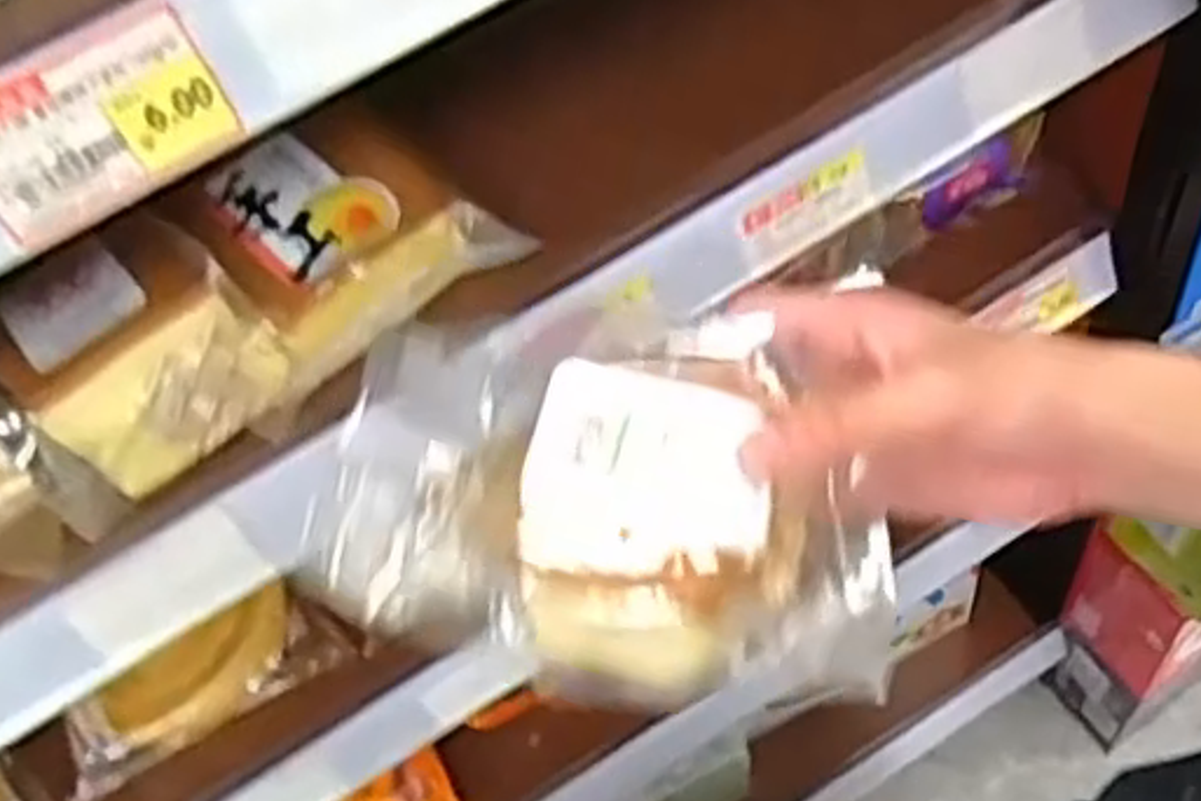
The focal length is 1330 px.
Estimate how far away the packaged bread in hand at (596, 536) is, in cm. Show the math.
Edges: (308, 525), (887, 528)
True span ≈ 17.2 cm
Span in pixels = √((887 − 308)² + (528 − 525)²) = 579 px
Depth = focal length × true span / span in pixels = 1330 × 17.2 / 579 = 39.5 cm
